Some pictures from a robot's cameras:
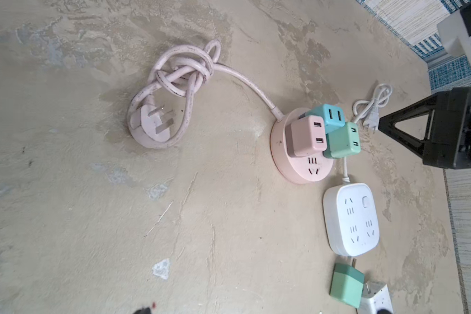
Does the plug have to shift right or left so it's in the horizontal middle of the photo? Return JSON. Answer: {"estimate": "left"}
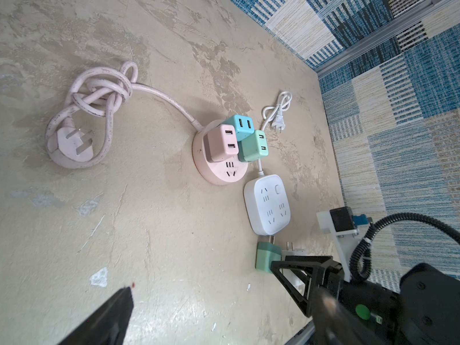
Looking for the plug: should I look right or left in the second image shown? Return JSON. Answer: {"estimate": "left"}
